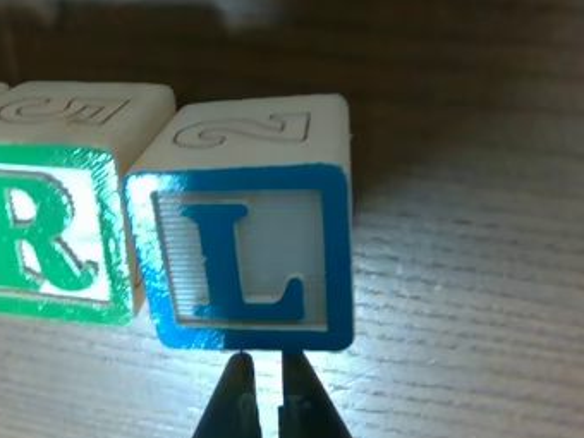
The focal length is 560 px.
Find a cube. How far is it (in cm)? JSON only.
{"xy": [239, 184], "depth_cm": 7.3}
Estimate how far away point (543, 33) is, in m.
0.086
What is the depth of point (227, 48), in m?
0.095
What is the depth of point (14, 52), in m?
0.101
